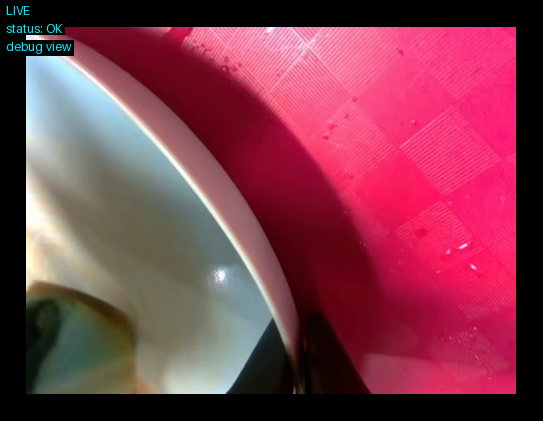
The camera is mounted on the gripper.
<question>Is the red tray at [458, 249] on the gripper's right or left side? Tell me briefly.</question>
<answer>Confirmed: right.</answer>
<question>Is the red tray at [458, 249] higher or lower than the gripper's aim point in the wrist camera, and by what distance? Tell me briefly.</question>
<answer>3.0 centimetres up relative to the gripper axis.</answer>
